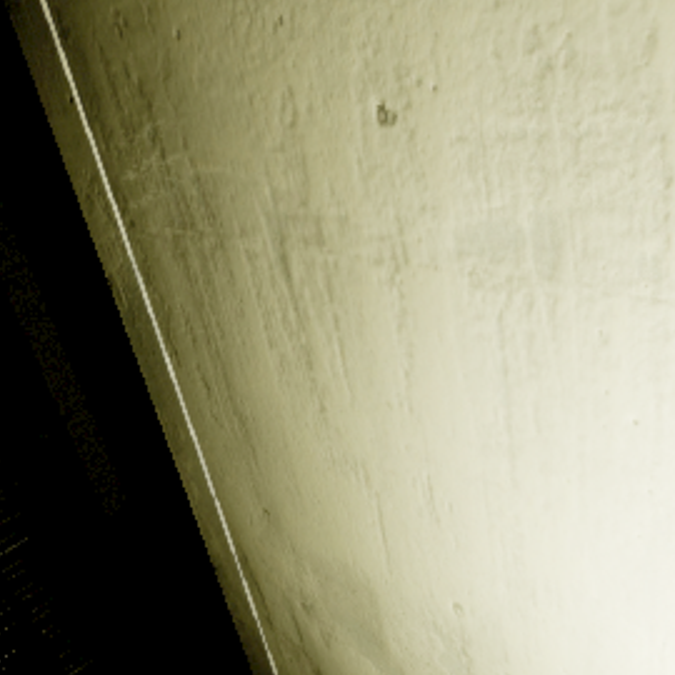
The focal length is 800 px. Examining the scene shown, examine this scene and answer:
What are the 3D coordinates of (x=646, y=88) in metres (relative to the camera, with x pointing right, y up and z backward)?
(0.54, 0.41, -1.47)

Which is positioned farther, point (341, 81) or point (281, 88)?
point (281, 88)

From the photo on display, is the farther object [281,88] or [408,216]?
[281,88]

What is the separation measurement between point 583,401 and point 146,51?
64.1 inches

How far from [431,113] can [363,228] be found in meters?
0.38

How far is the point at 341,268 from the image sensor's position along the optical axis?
2280mm

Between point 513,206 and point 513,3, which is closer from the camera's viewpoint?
point 513,3

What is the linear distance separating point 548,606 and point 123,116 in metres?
2.02

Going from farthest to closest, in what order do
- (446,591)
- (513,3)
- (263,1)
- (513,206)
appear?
(446,591), (263,1), (513,206), (513,3)

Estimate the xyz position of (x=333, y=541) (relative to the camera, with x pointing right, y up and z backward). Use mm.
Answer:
(-13, -772, -2940)

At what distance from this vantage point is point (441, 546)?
2441 millimetres

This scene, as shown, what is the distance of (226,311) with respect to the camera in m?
2.83

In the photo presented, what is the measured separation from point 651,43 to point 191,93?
4.60ft

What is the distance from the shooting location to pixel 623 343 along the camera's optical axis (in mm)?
1679

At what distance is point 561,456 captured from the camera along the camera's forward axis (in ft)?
6.31

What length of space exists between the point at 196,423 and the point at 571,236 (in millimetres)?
2088

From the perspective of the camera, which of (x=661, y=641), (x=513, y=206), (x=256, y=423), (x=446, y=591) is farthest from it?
(x=256, y=423)

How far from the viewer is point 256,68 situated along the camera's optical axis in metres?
2.23

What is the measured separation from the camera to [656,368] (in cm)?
164

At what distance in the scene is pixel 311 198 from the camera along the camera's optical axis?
226 centimetres

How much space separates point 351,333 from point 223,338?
0.71 meters

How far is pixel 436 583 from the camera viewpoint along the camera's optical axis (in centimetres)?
255

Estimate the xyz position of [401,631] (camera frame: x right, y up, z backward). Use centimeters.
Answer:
(24, -110, -285)
